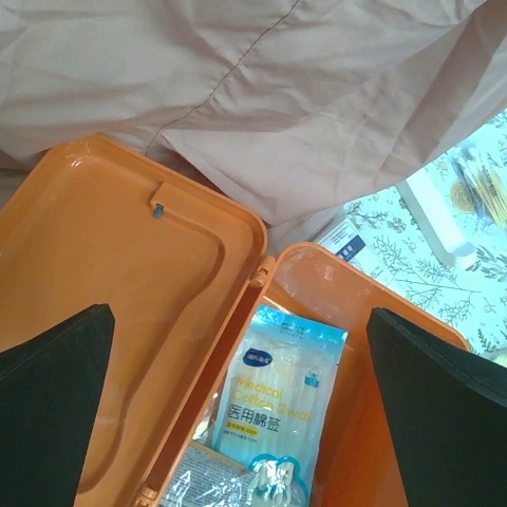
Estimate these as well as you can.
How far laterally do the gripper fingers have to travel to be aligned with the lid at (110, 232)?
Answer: left 8.9 cm
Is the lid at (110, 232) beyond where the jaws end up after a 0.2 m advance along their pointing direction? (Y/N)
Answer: N
